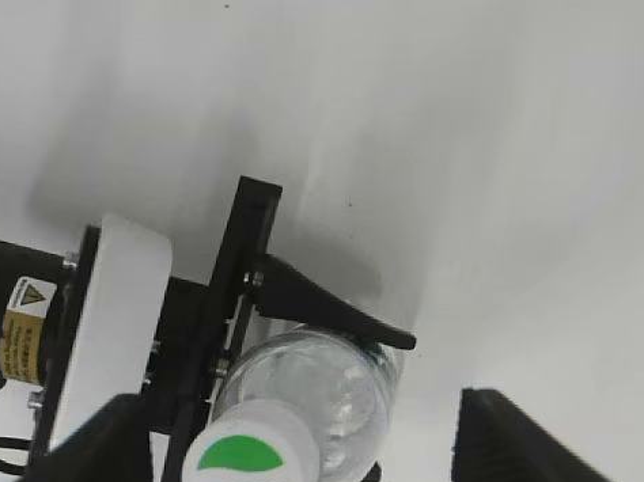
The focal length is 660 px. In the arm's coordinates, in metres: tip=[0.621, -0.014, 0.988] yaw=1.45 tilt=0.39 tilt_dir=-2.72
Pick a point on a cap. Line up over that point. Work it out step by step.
Cap: pixel (250, 474)
Spot straight below the gripper: (375, 327)
Gap right in the picture ≈ -0.017 m
Gap up in the picture ≈ -0.016 m
Picture right, in the arm's axes = (cos(yaw), sin(yaw)) = (cos(1.45), sin(1.45)) = (0.121, 0.993)
Picture up, in the arm's axes = (-sin(yaw), cos(yaw)) = (-0.993, 0.121)
Move = gap right × picture right + gap up × picture up = -0.017 × (0.121, 0.993) + (-0.016) × (-0.993, 0.121) = (0.014, -0.019) m
Goal = tip + move = (0.621, -0.014) + (0.014, -0.019) = (0.635, -0.033) m
Length of the move = √(0.014² + (-0.019)²) = 0.024 m
Lined up before moving (within 0.02 m)? 0.024 ≥ 0.02, so no
